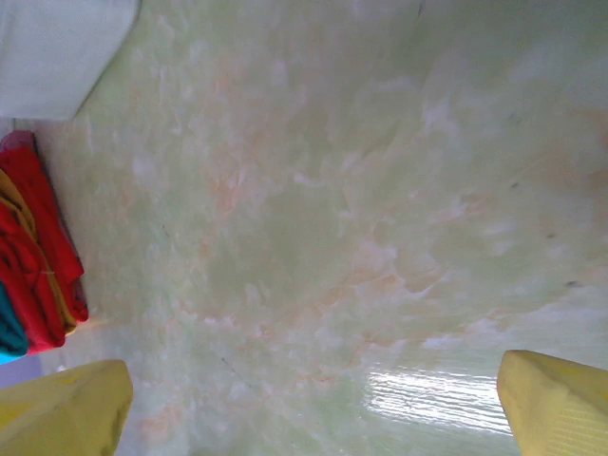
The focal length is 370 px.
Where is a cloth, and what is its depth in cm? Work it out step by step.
Position in the image: (20, 161)
Opposite edges: (9, 134), (79, 320)
Size in pixels = sqrt((79 - 9)^2 + (320 - 134)^2) = 199 px
Real size ≈ 25.0 cm
Depth = focal length * real size / size in pixels = 370 * 25.0 / 199 = 46.5 cm
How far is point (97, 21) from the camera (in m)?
0.254
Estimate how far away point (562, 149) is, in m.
0.130
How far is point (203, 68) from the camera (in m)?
0.246
